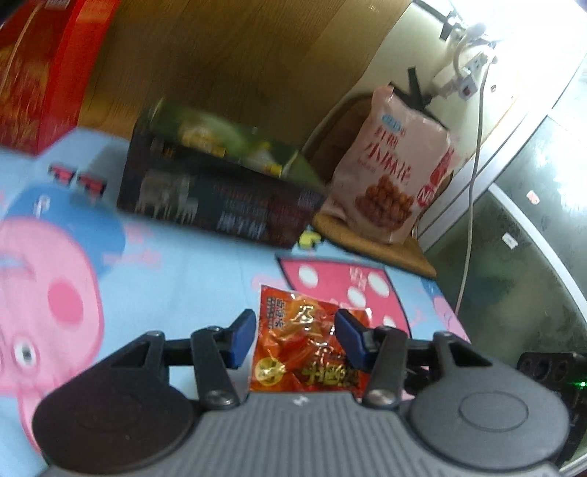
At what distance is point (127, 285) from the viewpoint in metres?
0.171

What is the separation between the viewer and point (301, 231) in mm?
302

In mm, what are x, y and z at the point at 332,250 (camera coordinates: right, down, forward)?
(45, -2, 375)

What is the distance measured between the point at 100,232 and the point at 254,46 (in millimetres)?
291

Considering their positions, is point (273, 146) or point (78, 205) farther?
point (273, 146)

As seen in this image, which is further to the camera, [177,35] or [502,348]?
[502,348]

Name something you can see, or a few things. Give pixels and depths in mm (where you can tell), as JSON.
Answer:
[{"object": "wooden headboard", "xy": [239, 55], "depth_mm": 286}, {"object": "pink snack bag", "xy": [393, 161], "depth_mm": 400}, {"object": "red gift box", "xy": [40, 77]}, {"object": "black box", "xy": [217, 191], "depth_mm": 233}, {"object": "woven seat", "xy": [385, 250], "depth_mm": 459}, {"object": "white cable", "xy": [473, 176]}]

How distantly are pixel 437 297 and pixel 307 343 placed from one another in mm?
425

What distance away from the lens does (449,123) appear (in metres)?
0.474

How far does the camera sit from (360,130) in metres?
0.400

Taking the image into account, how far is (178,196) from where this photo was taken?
0.223 meters

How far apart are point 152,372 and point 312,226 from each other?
13.64 inches

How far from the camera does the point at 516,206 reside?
18.57 inches

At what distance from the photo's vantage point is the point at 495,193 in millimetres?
518

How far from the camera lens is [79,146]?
22.7 centimetres

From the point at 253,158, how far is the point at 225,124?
2.59 inches

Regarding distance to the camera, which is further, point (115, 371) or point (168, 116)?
point (168, 116)

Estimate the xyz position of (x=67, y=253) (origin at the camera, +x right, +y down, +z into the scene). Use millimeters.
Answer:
(-175, 1, 150)
